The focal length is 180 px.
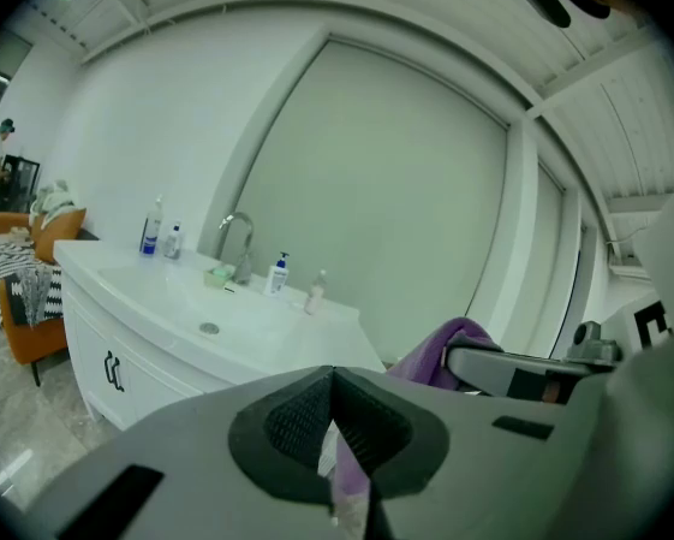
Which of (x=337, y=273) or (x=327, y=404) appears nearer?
(x=327, y=404)

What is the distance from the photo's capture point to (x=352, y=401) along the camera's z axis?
8.0cm

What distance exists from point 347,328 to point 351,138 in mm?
963

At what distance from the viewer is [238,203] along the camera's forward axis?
2.788 ft

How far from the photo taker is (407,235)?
95.8cm

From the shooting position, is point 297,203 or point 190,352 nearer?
point 190,352

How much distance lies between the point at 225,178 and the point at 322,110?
0.668m

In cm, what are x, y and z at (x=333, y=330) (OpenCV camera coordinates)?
(-1.1, 20.4, 59.2)

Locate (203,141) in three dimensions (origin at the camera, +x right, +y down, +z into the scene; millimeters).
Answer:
(-619, -617, 633)

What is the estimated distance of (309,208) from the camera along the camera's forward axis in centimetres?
89.1

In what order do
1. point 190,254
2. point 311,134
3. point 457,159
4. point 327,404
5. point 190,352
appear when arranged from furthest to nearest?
point 457,159, point 311,134, point 190,254, point 190,352, point 327,404

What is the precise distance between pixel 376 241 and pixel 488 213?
847 millimetres

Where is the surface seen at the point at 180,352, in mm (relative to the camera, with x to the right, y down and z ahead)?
(-258, 136, 224)

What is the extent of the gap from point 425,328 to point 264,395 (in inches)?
45.94

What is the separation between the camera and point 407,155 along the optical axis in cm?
91.5

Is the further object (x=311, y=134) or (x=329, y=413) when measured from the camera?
(x=311, y=134)

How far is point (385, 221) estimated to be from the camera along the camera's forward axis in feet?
3.078

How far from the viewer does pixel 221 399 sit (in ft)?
0.189

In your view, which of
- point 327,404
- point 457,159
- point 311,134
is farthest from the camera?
point 457,159

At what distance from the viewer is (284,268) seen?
636mm

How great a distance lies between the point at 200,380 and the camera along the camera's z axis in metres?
0.266

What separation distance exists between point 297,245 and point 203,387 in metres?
0.731

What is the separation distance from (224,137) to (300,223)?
0.557 m
